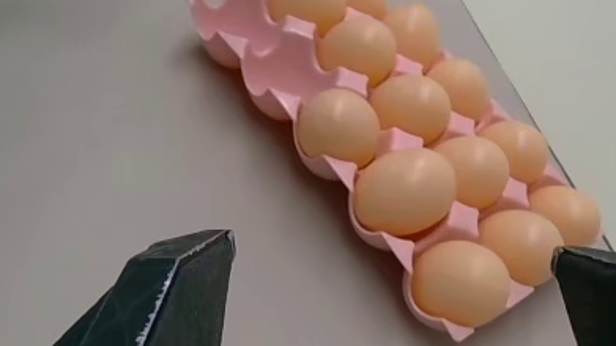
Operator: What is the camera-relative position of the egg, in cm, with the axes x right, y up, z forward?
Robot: (4.3, -2.7, 25.5)
